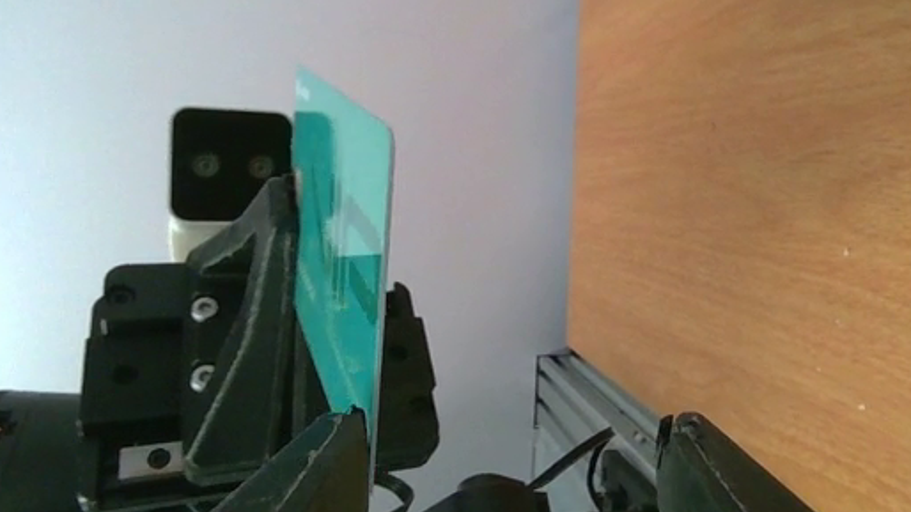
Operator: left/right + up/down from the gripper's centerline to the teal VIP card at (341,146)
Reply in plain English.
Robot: 3.0 cm to the left and 2.8 cm up.
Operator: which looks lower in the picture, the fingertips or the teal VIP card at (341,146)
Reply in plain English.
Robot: The fingertips are lower in the picture.
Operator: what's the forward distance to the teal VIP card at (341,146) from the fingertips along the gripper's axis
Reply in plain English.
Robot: About 4.3 cm along the axis.
